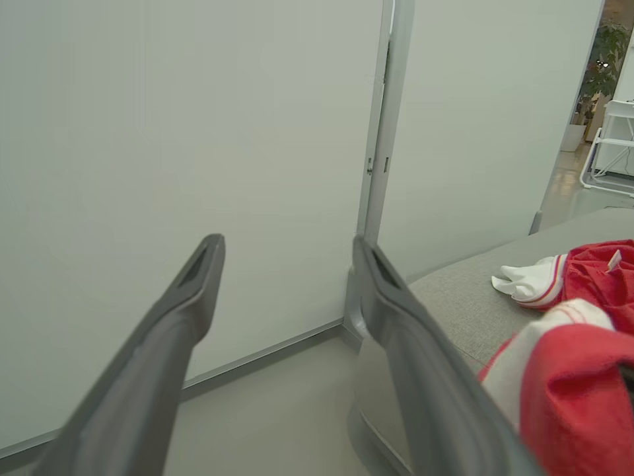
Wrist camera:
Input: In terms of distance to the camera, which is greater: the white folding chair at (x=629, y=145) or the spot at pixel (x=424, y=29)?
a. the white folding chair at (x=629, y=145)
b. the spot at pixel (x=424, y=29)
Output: a.
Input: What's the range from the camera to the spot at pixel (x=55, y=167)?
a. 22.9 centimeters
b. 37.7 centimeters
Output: b.
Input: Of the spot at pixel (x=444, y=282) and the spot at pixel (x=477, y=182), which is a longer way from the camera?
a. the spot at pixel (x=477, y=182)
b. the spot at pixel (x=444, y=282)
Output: a.
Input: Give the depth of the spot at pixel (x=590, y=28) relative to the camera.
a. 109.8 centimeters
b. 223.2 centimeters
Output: a.
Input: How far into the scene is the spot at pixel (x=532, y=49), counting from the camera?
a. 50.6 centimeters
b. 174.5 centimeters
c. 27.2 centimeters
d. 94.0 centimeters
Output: d.
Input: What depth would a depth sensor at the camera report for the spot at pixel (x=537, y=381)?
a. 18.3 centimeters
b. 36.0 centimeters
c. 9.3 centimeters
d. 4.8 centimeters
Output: c.
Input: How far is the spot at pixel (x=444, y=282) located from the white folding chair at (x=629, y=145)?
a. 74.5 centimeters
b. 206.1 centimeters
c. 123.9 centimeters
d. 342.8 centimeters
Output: d.
